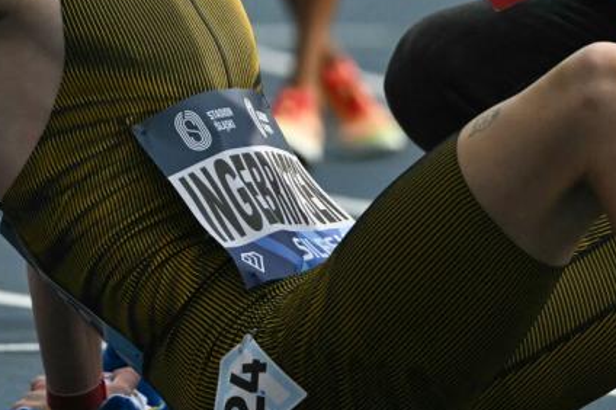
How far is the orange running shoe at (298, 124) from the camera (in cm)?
1559.4
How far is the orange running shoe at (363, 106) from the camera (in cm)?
1593.0
